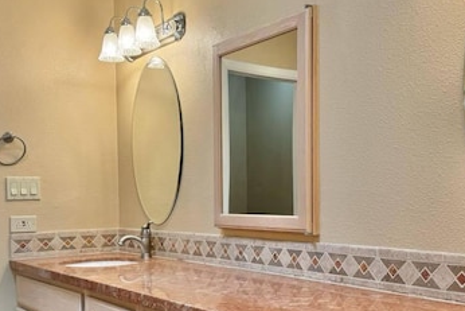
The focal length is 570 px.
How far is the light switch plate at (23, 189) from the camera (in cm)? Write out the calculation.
Endpoints: (5, 188), (40, 188)
True span: about 17.3 cm
Apparent span = 40 - 5 = 35 px
Depth = focal length * true span / apparent span = 570 * 17.3 / 35 = 281.7 cm
